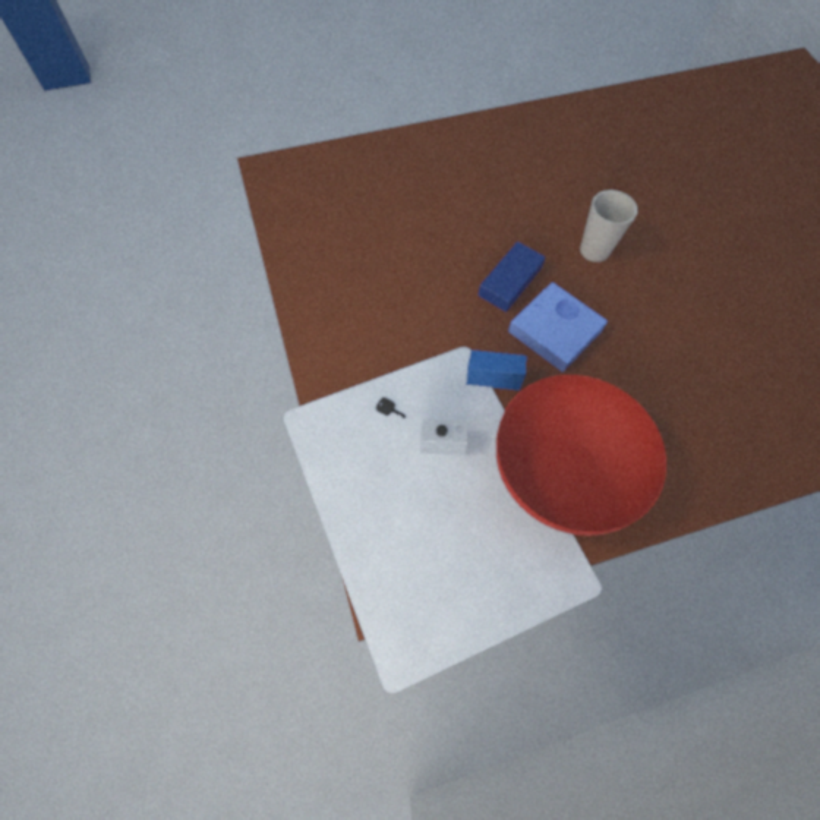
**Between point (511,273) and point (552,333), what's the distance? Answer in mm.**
about 120 mm

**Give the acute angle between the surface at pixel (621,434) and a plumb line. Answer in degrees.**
about 44°

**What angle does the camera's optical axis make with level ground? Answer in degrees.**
about 64°

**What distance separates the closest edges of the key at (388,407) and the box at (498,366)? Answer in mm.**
about 100 mm

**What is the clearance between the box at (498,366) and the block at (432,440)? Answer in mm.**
about 77 mm

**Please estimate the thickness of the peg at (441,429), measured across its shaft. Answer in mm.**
about 16 mm

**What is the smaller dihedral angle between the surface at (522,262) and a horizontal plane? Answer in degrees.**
about 0°

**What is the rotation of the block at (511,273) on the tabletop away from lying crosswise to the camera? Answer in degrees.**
about 54°

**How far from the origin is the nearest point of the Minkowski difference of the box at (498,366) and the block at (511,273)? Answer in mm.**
about 105 mm

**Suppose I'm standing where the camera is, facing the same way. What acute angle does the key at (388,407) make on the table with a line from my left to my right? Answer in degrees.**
about 30°

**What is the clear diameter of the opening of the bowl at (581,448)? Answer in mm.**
about 206 mm

